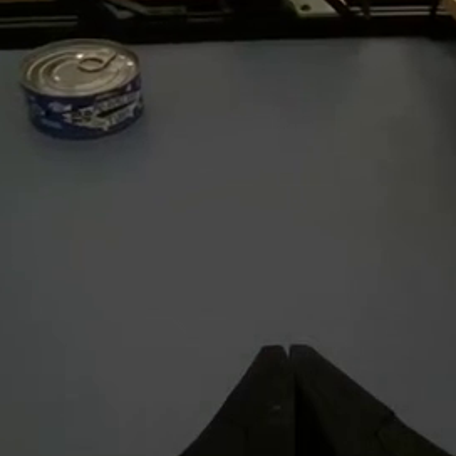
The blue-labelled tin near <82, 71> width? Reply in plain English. The blue-labelled tin near <82, 71> is roughly 7.7 cm across.
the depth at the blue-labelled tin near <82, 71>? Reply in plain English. The scene depth at the blue-labelled tin near <82, 71> is 37.7 cm.
